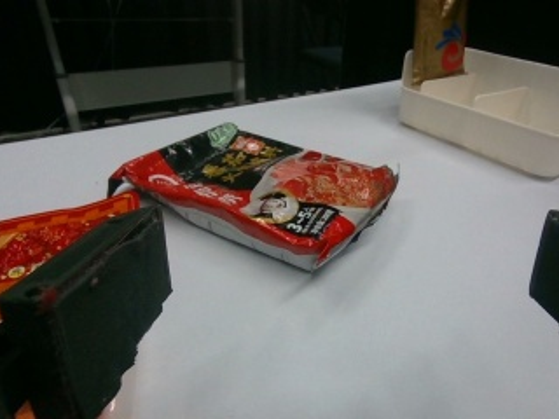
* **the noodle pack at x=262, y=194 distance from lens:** 27.6 cm.
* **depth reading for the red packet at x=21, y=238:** 25.9 cm.
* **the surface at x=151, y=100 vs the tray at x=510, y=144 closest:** The tray at x=510, y=144.
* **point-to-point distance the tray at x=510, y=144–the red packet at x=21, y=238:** 44.1 cm.
